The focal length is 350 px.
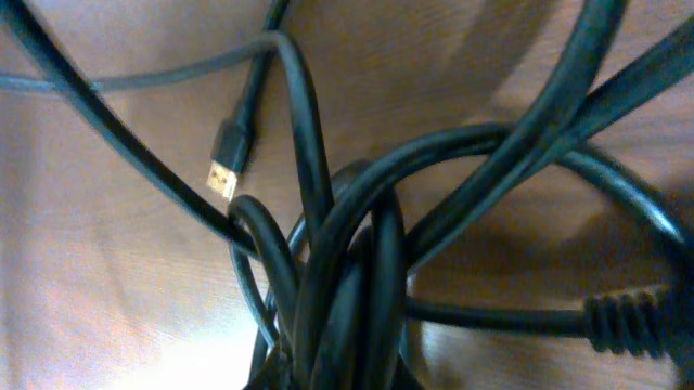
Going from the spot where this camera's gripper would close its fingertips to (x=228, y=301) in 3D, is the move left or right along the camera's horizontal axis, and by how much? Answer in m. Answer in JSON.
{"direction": "left", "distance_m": 0.057}

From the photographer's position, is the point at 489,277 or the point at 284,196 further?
the point at 284,196

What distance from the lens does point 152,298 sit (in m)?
0.23

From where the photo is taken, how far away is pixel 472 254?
9.8 cm

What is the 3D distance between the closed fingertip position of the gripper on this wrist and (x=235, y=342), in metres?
0.10

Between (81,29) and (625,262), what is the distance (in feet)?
1.38

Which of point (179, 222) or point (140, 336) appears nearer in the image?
point (179, 222)

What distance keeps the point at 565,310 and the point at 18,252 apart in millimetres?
718

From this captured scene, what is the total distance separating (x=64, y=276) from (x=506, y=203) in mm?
453

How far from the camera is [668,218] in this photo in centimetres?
7.1

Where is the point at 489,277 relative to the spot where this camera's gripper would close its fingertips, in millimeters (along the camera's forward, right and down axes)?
(0, 40, -12)

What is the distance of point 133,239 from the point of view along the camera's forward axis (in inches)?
9.84

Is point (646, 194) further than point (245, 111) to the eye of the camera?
No

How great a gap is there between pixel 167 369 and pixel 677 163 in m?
0.26

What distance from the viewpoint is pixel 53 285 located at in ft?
1.32

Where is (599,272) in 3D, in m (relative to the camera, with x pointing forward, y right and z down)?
(0.079, 0.058, 0.018)

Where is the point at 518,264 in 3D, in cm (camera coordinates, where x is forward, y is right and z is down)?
(9.0, 4.5, 1.8)

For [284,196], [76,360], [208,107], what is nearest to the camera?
[284,196]

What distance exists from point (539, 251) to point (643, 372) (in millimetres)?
31

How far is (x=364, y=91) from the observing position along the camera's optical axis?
12.0 centimetres

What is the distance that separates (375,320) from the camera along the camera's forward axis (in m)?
0.06

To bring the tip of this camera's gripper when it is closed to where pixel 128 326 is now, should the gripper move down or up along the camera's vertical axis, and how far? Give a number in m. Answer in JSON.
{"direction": "down", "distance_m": 0.064}

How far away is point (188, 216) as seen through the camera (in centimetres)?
20.0

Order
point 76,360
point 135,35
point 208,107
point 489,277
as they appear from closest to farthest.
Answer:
point 489,277 < point 208,107 < point 135,35 < point 76,360

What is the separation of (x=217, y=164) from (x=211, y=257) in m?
0.05

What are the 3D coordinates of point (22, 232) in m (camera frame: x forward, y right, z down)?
(0.513, -0.474, 0.057)

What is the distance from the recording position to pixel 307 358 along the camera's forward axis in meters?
0.06
